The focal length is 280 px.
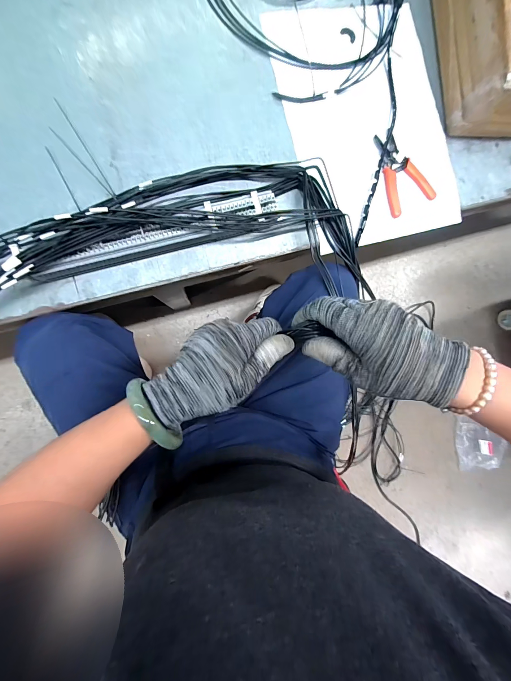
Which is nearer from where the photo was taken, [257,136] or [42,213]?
[42,213]

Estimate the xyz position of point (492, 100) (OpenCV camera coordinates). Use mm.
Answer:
(395, -401, 471)

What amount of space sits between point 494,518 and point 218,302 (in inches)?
47.04

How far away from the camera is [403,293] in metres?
1.026

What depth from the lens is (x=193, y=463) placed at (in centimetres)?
37.1

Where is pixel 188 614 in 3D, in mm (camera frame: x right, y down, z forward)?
(-38, 153, 158)

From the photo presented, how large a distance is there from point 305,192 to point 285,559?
48.1 cm

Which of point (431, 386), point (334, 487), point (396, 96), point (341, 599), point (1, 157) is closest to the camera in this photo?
point (341, 599)

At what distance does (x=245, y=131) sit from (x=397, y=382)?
484mm

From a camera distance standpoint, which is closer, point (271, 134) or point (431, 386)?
point (431, 386)

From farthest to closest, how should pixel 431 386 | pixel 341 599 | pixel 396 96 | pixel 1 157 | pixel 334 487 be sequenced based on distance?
pixel 396 96 → pixel 1 157 → pixel 334 487 → pixel 431 386 → pixel 341 599

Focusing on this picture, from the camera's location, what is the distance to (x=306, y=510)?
0.679 ft

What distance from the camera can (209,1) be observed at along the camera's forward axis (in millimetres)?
474

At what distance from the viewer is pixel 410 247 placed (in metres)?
1.033

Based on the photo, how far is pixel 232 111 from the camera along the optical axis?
0.475m

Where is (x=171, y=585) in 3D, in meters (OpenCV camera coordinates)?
(-0.050, 0.146, 0.169)

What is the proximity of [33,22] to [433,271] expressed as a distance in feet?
3.900

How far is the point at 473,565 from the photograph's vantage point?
3.350ft

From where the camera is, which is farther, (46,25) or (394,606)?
(46,25)

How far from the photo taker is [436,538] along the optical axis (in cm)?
105.0

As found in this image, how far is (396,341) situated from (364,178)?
0.429 meters

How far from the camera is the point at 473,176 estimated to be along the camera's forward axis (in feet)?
1.853

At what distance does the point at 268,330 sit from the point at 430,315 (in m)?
1.003
